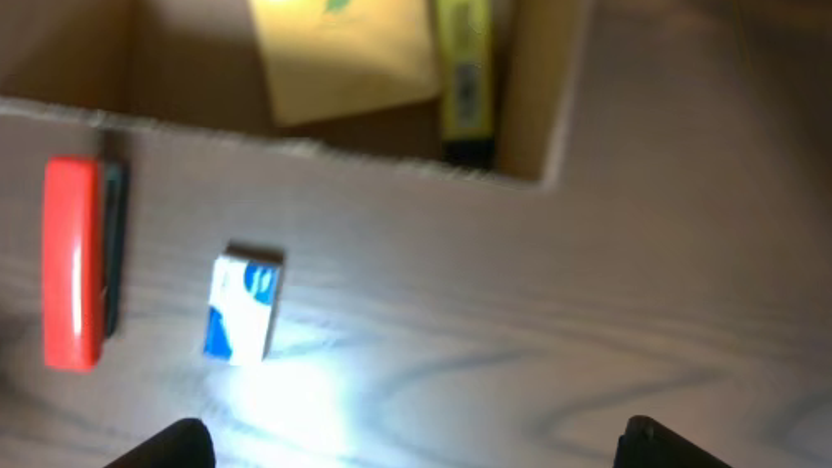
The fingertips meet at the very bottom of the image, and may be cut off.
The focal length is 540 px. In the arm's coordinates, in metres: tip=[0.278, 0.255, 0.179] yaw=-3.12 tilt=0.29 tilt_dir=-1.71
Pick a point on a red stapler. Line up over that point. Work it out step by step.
Red stapler: at (86, 182)
Where the gripper would land: (394, 279)
Error right in the image: about -0.133 m
Error up in the image: about 0.049 m
Image right, in the arm's axes = (cos(yaw), sin(yaw)) = (cos(-3.12), sin(-3.12)) = (-1.000, -0.022)
Image up, in the arm's axes = (-sin(yaw), cos(yaw)) = (0.022, -1.000)
Move = error right * image right + error up * image up = -0.133 * (-1.000, -0.022) + 0.049 * (0.022, -1.000) = (0.134, -0.046) m
Target = tip + move = (0.278, 0.255) + (0.134, -0.046) = (0.412, 0.209) m
Length of the move = sqrt(0.134^2 + (-0.046)^2) = 0.142 m
Lined up to begin with (within 0.02 m)? 0.142 >= 0.02, so no
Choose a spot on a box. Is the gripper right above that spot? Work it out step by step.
Box: at (114, 48)
Where the gripper would land: (394, 279)
Error right in the image: about -0.128 m
Error up in the image: about 0.110 m
Image right, in the arm's axes = (cos(yaw), sin(yaw)) = (cos(-3.12), sin(-3.12)) = (-1.000, -0.022)
Image up, in the arm's axes = (-sin(yaw), cos(yaw)) = (0.022, -1.000)
Move = error right * image right + error up * image up = -0.128 * (-1.000, -0.022) + 0.110 * (0.022, -1.000) = (0.130, -0.107) m
Target = tip + move = (0.278, 0.255) + (0.130, -0.107) = (0.408, 0.148) m
Length of the move = sqrt(0.130^2 + (-0.107)^2) = 0.168 m
Lined up (within 0.02 m)? 0.168 >= 0.02, so no
